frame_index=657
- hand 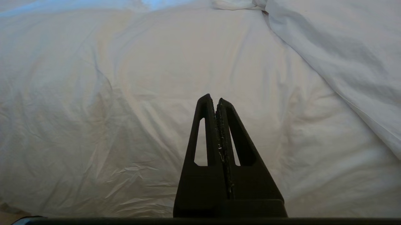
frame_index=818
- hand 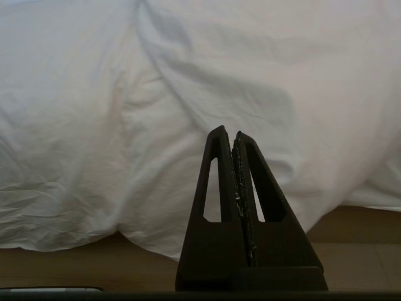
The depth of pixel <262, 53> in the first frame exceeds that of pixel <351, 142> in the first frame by 2in.
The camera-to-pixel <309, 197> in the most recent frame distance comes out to 12in.
